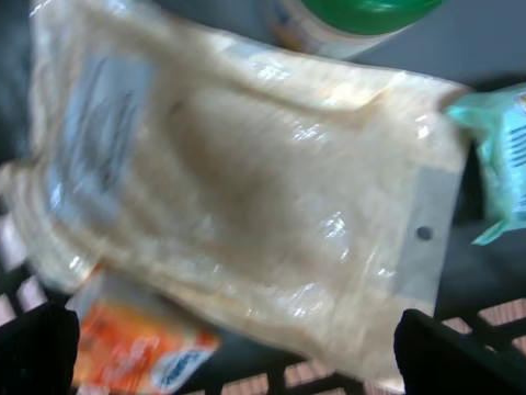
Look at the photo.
- Which way does the small teal foil-wrapped packet at pixel (522, 120) travel if it's shoved inward, toward the photo's middle, left or right?
(a) left (b) right
- (a)
- Reading across the image the way English is read, which one comes earlier, the small teal foil-wrapped packet at pixel (522, 120) or the green-lidded jar?
(a) the green-lidded jar (b) the small teal foil-wrapped packet
- (a)
